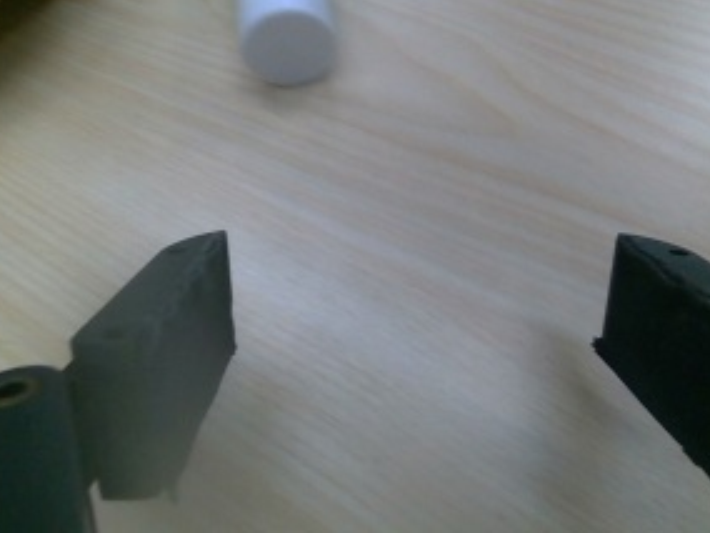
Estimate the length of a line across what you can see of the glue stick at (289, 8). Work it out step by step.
Physical size ≈ 2.4 cm
Edge pixels: (238, 8), (328, 8)
Size in the image = 328 − 238 = 90 px
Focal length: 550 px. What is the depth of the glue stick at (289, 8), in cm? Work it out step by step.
Depth = focal length × physical size / size in the image = 550 × 2.4 / 90 = 14.7 cm
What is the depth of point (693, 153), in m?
0.146
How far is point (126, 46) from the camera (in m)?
0.171
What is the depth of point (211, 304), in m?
0.085
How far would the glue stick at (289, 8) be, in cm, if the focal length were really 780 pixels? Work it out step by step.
Depth = focal length × physical size / size in the image = 780 × 2.4 / 90 = 20.8 cm
